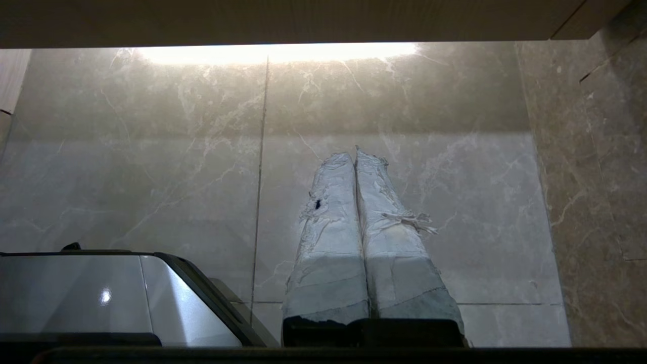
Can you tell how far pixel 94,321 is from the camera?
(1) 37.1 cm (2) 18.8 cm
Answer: 1
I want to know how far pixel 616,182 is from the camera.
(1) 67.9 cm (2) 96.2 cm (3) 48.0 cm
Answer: 3
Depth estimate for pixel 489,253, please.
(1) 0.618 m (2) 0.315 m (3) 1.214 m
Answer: 1
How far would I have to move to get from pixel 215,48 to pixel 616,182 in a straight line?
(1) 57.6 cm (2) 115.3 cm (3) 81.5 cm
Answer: 3
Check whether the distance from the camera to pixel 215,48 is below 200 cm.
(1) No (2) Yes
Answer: 2
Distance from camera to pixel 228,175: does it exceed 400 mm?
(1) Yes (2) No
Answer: 1
